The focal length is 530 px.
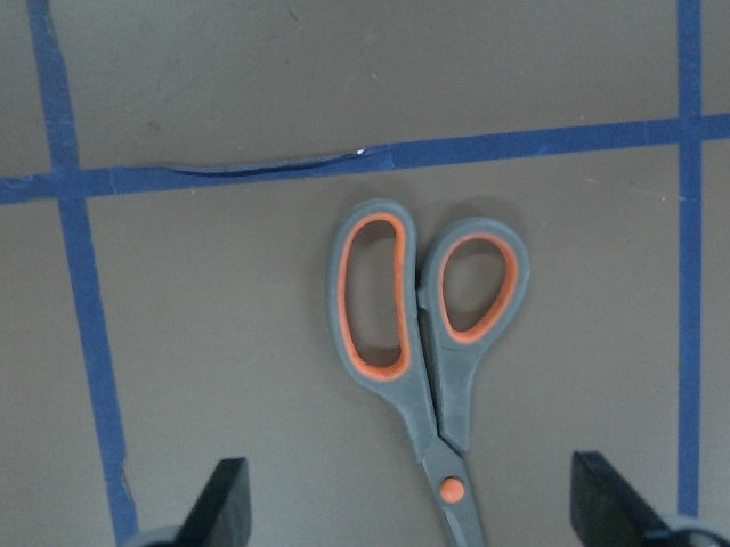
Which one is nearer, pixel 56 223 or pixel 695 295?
pixel 56 223

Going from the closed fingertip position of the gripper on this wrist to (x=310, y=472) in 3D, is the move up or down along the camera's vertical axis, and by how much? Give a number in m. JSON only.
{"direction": "down", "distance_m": 0.022}

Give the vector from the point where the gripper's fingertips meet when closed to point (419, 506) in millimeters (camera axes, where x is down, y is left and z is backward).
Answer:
(38, -10, -60)

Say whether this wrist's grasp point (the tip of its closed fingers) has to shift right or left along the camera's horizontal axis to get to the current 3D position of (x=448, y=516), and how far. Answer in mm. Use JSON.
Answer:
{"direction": "right", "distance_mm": 21}

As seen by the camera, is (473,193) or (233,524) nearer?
(233,524)

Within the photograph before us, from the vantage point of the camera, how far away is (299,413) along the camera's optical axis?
0.689 ft

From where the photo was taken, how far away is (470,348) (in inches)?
8.16

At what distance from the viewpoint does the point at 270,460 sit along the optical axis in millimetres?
212

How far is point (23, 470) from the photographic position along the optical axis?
0.204 m

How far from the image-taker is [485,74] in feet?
0.649

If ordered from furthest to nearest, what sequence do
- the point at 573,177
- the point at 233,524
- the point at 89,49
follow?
the point at 573,177, the point at 89,49, the point at 233,524

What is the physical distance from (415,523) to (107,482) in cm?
12.5

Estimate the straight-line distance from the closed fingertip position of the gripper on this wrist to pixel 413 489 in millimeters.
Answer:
66

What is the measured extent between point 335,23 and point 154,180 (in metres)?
0.087

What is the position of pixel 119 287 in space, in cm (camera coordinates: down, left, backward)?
(0.5, 9.2, -19.7)

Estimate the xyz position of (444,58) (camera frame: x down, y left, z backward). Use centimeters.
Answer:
(-8.0, -2.9, -19.6)

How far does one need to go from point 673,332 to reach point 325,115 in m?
0.166

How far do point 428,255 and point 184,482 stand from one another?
0.432 feet

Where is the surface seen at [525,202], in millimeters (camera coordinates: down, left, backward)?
(-29, -62, -206)

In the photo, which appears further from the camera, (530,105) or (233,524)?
(530,105)

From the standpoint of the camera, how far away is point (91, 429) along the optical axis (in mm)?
204

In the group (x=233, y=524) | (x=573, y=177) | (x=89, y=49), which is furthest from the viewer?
(x=573, y=177)

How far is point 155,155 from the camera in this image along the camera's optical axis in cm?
19.2

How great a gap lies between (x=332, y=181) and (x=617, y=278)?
0.396 feet

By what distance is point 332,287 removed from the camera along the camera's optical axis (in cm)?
20.1

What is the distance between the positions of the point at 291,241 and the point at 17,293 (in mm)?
102

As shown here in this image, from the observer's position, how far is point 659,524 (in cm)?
11.1
